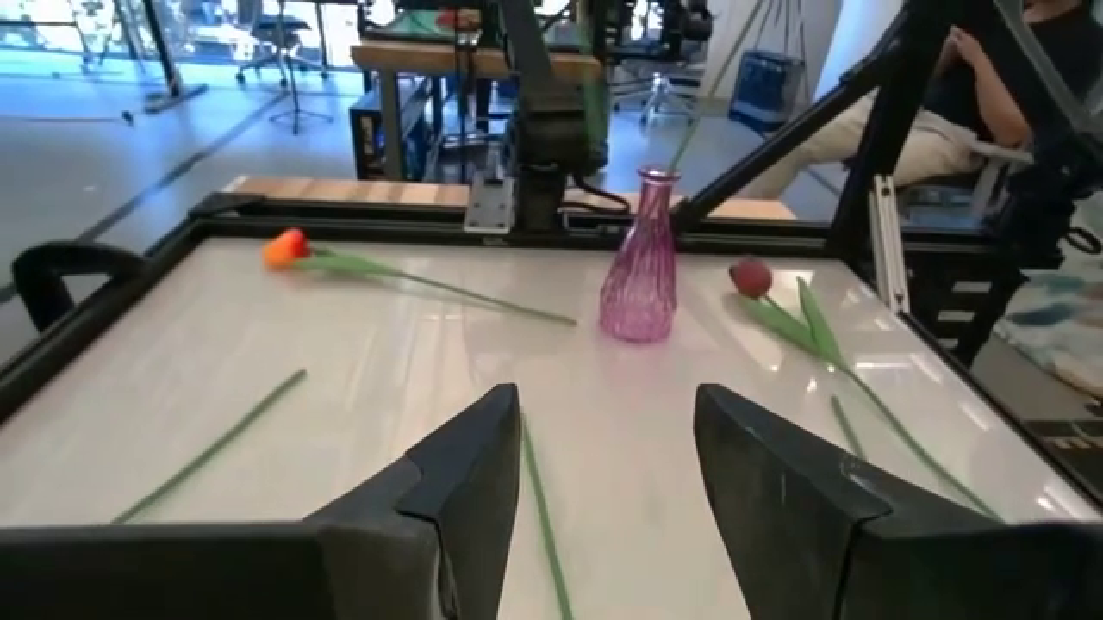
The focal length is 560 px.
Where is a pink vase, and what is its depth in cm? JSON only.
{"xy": [638, 274], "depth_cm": 47.7}
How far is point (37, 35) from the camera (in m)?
3.825
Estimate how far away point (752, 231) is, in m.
0.677
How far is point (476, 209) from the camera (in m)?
0.652
